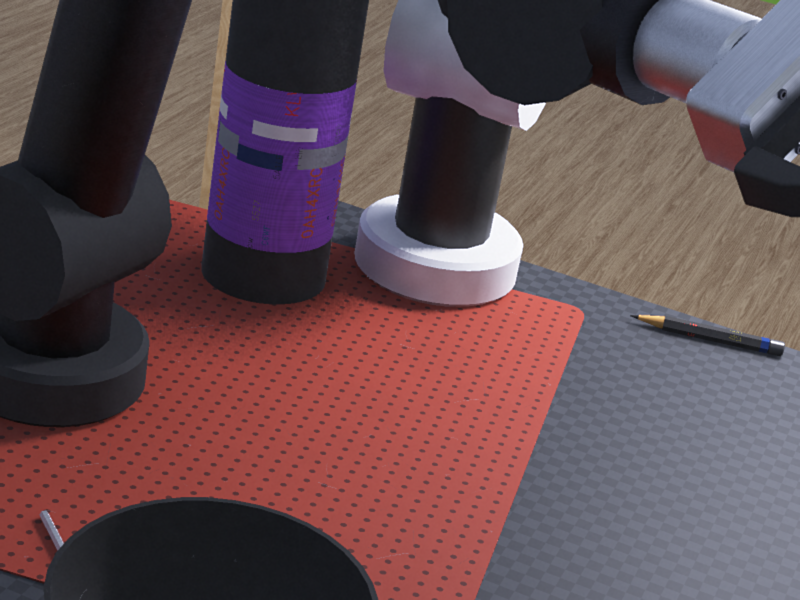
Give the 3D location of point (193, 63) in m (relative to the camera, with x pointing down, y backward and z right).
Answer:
(-0.575, -4.208, -0.502)

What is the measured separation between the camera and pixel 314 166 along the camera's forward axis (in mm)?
1142

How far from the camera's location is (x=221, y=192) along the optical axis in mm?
1162

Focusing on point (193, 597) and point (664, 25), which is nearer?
point (664, 25)

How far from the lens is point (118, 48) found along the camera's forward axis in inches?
35.65

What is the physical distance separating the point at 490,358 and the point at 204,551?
347 mm

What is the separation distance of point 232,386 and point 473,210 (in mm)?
236

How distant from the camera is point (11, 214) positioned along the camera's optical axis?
95.7cm

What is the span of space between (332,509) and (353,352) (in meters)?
0.183

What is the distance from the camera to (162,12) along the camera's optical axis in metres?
0.900

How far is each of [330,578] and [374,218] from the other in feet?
1.459

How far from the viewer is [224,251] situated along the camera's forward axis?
117.5 cm

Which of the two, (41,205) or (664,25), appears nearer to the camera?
(664,25)

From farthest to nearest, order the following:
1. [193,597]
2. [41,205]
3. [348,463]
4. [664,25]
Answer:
[348,463]
[41,205]
[193,597]
[664,25]

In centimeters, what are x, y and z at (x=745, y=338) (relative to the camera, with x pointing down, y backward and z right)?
(2.7, -123.4, 24.6)

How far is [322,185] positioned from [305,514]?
26.9 cm

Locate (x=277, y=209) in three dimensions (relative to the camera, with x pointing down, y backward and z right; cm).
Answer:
(-6.0, -114.9, -8.1)

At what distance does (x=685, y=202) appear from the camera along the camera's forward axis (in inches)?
154.53

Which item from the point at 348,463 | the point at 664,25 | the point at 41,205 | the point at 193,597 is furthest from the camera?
the point at 348,463

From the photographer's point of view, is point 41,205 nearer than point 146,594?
No

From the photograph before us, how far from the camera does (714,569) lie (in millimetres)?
990

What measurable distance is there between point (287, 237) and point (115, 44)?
0.282m

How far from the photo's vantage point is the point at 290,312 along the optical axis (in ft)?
3.862
